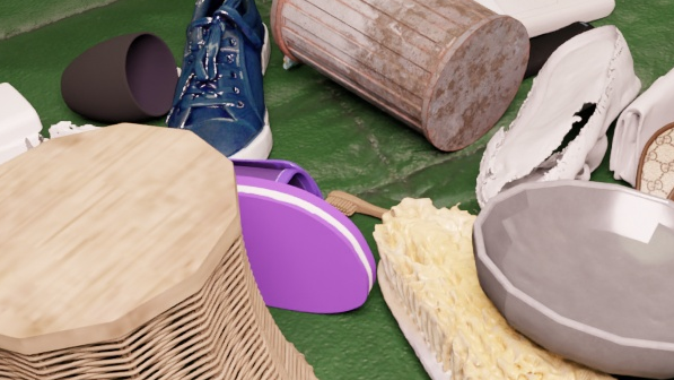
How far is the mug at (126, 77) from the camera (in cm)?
104.1
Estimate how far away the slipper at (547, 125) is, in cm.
81.2
